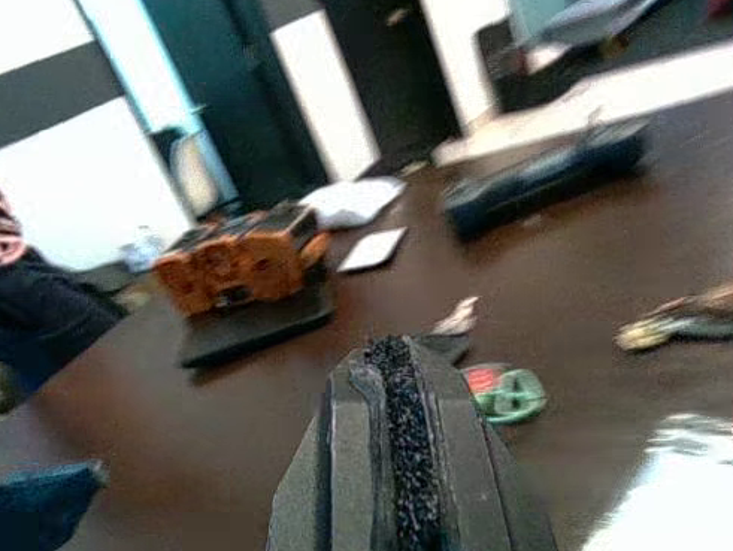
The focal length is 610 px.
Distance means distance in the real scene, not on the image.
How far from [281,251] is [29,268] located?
621mm

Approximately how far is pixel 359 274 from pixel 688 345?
38.9 centimetres

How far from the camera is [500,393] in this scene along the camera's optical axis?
382mm

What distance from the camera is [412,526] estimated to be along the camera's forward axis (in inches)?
2.74

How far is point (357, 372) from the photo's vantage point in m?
0.098

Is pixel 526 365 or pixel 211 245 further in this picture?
pixel 211 245

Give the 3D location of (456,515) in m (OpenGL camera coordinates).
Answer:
(0.010, -0.028, -0.071)

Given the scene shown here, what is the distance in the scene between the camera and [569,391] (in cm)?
36.7

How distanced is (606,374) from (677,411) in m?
0.052

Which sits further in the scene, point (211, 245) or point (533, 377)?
point (211, 245)

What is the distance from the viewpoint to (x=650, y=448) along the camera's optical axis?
12.02 inches

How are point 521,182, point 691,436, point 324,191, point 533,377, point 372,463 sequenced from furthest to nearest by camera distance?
1. point 324,191
2. point 521,182
3. point 533,377
4. point 691,436
5. point 372,463

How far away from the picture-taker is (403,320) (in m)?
0.535

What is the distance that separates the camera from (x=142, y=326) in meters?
0.854

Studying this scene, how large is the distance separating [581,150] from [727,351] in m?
0.318

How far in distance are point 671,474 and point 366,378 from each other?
0.250 m

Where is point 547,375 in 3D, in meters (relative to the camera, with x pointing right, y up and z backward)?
(0.113, -0.063, -0.388)

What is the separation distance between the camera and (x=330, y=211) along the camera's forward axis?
0.827 m

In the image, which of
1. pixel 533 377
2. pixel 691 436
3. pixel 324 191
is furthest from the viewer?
pixel 324 191

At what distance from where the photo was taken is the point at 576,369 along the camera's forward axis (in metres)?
0.383

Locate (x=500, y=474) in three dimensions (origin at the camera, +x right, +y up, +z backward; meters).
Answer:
(0.017, -0.025, -0.078)

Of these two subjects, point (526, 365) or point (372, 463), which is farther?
point (526, 365)
